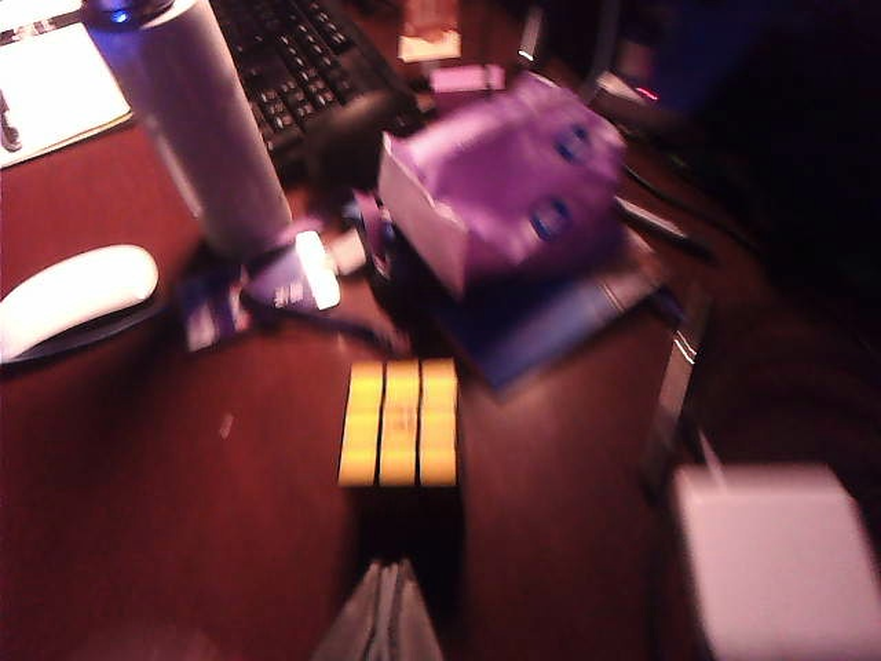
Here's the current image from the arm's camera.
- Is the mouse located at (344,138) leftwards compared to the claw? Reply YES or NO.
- YES.
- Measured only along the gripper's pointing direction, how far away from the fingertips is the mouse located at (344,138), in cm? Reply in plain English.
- To be level with the mouse located at (344,138), the gripper must still advance 40.7 centimetres.
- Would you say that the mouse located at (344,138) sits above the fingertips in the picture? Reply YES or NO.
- YES.
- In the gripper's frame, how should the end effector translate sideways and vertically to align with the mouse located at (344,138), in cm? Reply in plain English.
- The alignment correction needed for the mouse located at (344,138) in the gripper frame is 7.7 centimetres left and 4.1 centimetres down.
